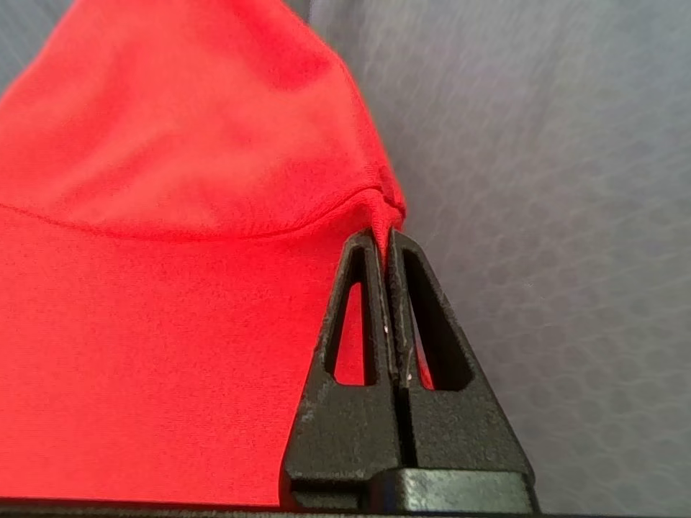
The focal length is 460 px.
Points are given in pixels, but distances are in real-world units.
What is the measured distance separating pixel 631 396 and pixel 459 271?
56mm

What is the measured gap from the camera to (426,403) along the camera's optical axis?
7.8 cm

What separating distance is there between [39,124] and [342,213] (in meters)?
0.134

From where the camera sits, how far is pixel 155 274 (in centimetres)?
16.3

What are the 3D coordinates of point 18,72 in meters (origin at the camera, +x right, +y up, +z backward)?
(-0.157, 0.089, -0.219)

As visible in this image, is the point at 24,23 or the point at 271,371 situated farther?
the point at 24,23

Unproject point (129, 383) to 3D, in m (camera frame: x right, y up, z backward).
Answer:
(-0.074, -0.042, -0.156)

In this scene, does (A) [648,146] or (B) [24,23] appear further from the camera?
(B) [24,23]

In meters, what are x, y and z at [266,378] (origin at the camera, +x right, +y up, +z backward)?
(-0.025, -0.038, -0.146)

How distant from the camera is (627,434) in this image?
122mm

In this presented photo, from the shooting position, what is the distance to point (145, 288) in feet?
0.534

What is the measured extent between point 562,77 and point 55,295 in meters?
0.195

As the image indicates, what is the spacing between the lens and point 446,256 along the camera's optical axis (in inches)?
5.67

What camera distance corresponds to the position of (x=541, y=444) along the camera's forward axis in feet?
0.413

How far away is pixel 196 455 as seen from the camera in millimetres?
145

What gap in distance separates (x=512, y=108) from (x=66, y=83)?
17.4 cm

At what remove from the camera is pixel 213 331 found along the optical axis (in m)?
0.154

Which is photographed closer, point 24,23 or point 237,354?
point 237,354

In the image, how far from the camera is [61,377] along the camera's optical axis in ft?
0.534

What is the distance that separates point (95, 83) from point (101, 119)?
1.5cm
